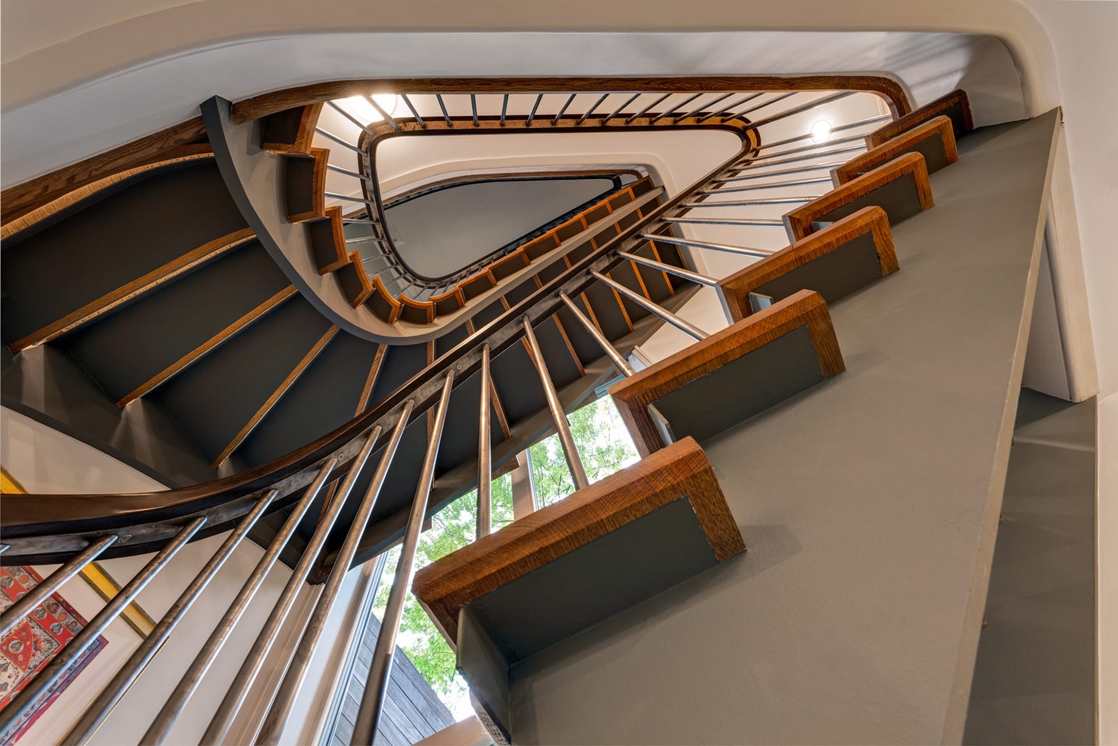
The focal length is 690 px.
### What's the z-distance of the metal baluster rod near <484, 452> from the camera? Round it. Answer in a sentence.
The depth of the metal baluster rod near <484, 452> is 213cm.

